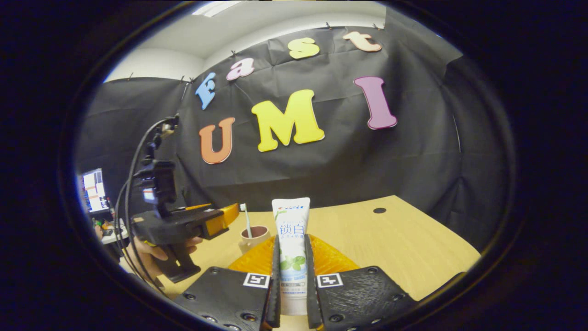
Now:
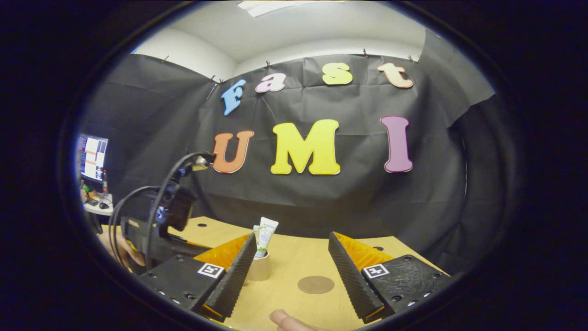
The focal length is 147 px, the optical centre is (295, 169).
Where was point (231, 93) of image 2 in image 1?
[204, 87]
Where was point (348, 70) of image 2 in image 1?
[314, 42]
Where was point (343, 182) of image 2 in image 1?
[330, 146]
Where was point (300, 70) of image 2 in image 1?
[266, 51]
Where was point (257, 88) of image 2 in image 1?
[228, 77]
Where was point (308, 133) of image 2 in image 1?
[285, 106]
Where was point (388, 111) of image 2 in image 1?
[361, 73]
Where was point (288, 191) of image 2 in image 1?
[279, 165]
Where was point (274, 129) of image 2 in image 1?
[252, 110]
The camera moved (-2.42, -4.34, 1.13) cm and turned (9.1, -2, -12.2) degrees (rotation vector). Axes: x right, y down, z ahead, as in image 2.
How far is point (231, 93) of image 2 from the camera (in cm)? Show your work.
Same point in image 1: (204, 87)
Lens distortion: too large to triangulate
Estimated depth ≈ 105.6 cm
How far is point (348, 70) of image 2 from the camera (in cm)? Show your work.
Same point in image 1: (314, 42)
Lens distortion: too large to triangulate
Estimated depth ≈ 73.6 cm
